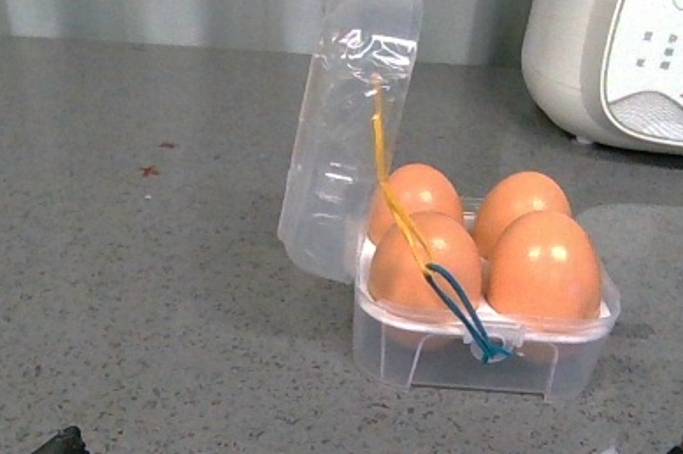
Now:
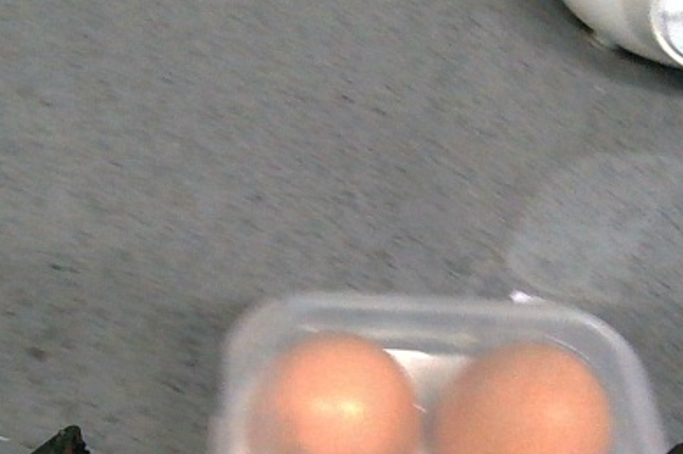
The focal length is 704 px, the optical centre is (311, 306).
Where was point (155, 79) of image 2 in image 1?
[291, 155]
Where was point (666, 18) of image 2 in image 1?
[610, 104]
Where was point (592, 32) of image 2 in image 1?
[574, 137]
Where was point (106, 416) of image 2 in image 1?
[280, 272]
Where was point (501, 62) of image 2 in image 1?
[512, 150]
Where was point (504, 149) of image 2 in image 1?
hidden
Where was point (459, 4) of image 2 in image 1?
[482, 128]
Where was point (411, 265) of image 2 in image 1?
hidden
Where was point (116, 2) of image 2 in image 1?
[262, 127]
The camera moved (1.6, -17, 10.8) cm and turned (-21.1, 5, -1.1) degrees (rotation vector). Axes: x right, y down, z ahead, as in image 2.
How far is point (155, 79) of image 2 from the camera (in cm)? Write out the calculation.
Match in image 1: (291, 155)
Lens distortion: small
Without the rotation = (291, 155) rotated by (21.1, -5, 1.1) degrees = (226, -158)
Shift in y = -158 − 79 = -237 px
Pixels from centre = -158 − 306 = -464 px
Depth = (focal length × move down − pixels from centre × move ahead) ÷ shift = (704 × (-17) − (-464) × 10.8) ÷ (-237) = (-11968 − (-5011.2)) ÷ (-237) = -6956.8 ÷ (-237) = 29.4 cm
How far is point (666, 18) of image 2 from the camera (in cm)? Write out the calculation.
Match in image 1: (610, 104)
Lens distortion: small
Without the rotation = (610, 104) rotated by (21.1, -5, 1.1) degrees = (597, -205)
Shift in y = -205 − 18 = -223 px
Pixels from centre = -205 − 306 = -511 px
Depth = (focal length × move down − pixels from centre × move ahead) ÷ shift = (704 × (-17) − (-511) × 10.8) ÷ (-223) = (-11968 − (-5518.8)) ÷ (-223) = -6449.2 ÷ (-223) = 28.9 cm
